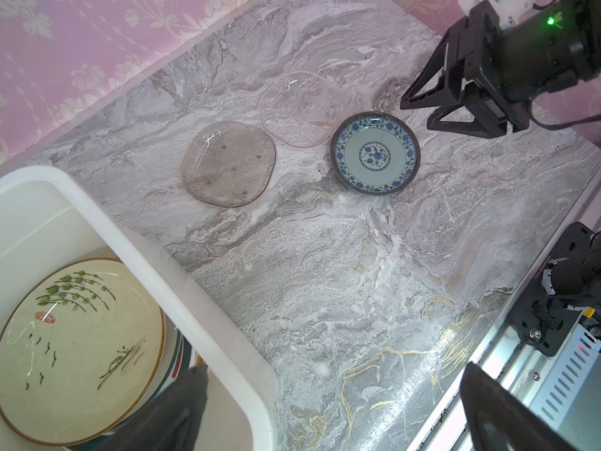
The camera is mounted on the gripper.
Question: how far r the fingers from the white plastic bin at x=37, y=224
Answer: About 348 mm.

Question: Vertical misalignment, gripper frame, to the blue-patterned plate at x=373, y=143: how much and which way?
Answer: 8 mm up.

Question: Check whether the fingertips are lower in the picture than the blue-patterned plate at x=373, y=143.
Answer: Yes.

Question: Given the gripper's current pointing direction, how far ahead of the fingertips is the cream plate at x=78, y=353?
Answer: About 151 mm.

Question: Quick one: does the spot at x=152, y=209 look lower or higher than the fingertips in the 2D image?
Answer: Higher.

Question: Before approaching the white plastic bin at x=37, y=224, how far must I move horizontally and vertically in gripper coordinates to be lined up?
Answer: 297 mm left; 27 mm down.

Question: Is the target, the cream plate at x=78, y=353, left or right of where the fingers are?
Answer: Left.

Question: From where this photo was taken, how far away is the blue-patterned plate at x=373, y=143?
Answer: About 457 mm.

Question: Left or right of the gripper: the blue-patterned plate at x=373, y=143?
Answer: Right.

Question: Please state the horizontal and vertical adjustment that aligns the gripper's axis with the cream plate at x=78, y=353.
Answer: 291 mm left; 167 mm down.

